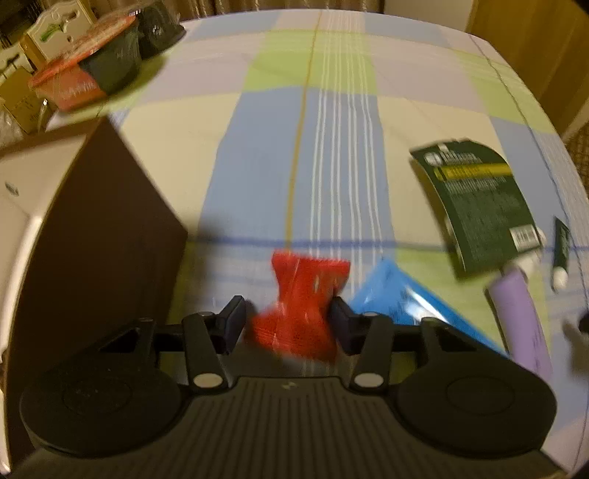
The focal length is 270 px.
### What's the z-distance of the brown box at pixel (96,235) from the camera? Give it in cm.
9.2

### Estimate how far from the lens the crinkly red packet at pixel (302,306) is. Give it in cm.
13.5

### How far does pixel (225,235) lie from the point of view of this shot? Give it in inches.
7.4

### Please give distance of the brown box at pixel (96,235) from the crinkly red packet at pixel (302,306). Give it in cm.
10.2

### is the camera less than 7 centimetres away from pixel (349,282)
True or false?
false

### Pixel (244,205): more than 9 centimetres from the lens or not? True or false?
true

